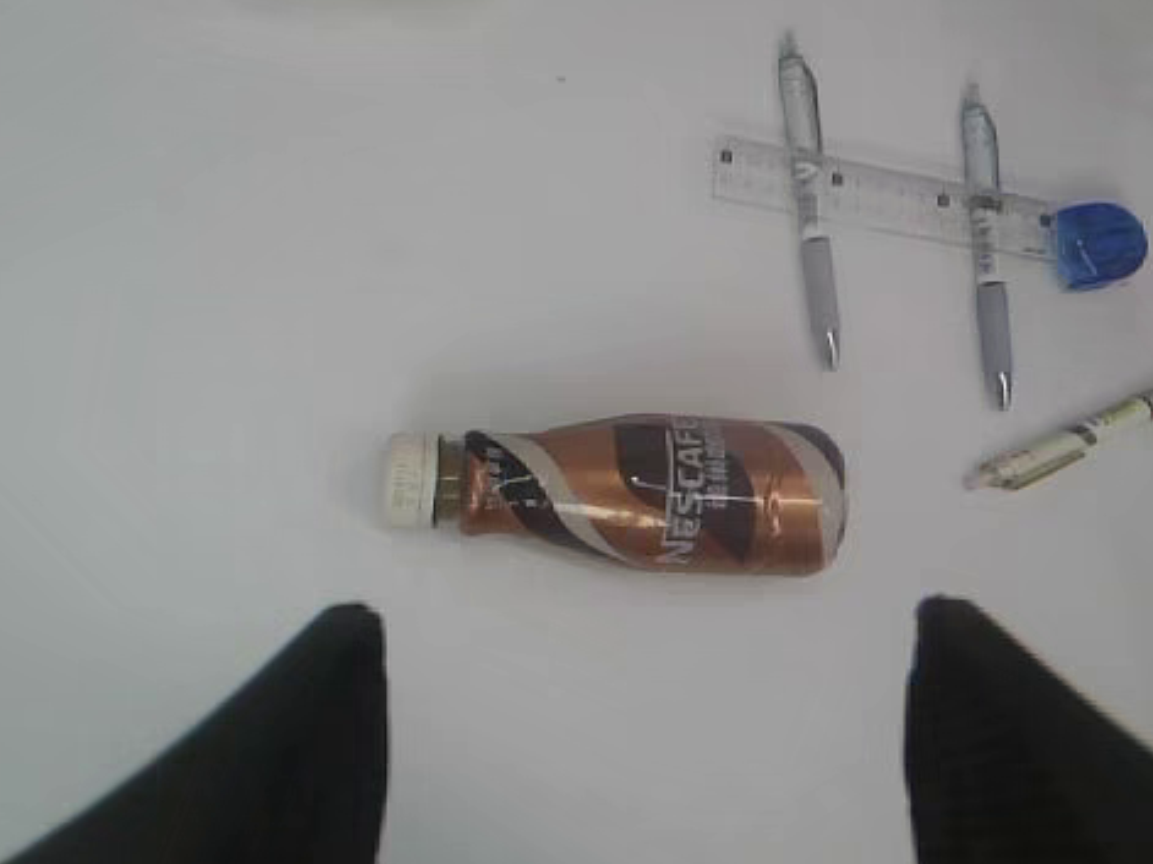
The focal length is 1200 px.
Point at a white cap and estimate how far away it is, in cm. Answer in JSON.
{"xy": [412, 454], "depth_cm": 41.1}
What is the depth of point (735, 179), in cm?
50.6
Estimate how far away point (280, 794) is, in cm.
8.7
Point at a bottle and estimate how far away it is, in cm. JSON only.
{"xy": [635, 490], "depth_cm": 41.3}
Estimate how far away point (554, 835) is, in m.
0.43
